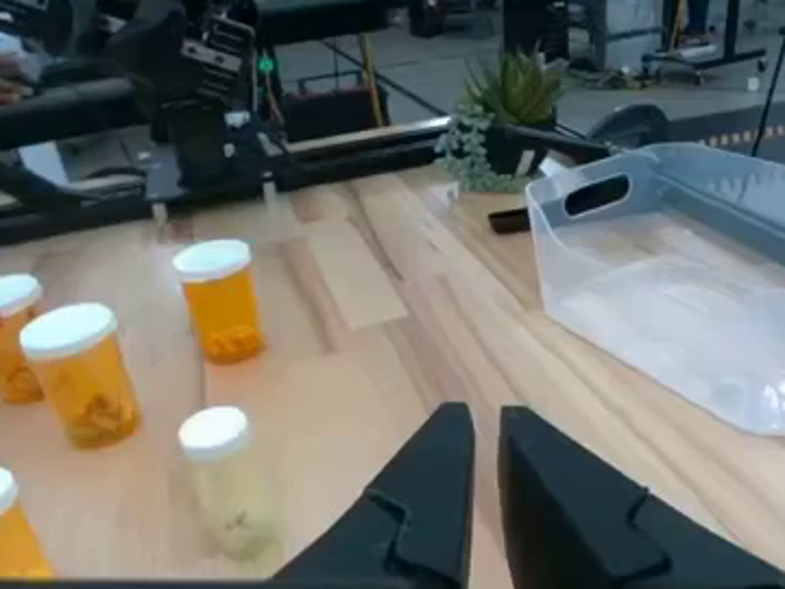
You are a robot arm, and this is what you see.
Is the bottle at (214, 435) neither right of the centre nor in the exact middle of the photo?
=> yes
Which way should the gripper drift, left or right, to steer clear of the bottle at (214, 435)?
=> right
